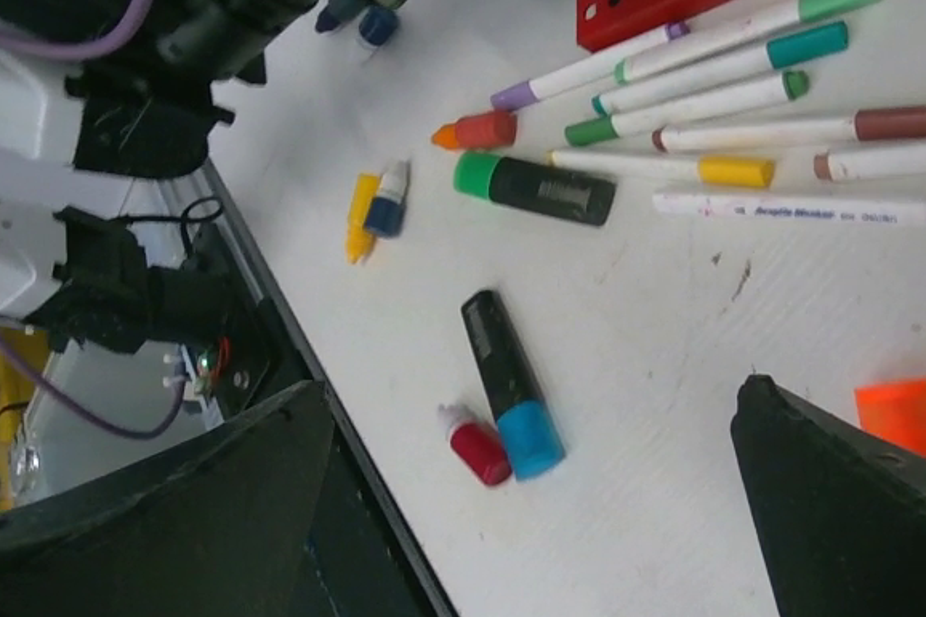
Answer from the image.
Q: If we want the orange cap at column 902, row 415 and the blue cap at column 529, row 436 less likely to touch, which way should the blue cap at column 529, row 436 be nudged sideways in the picture, left or right?
A: left
Q: If a cover slid in from the right edge of the image, would the orange cap at column 902, row 415 be hidden after or before the blue cap at column 529, row 436?
A: before
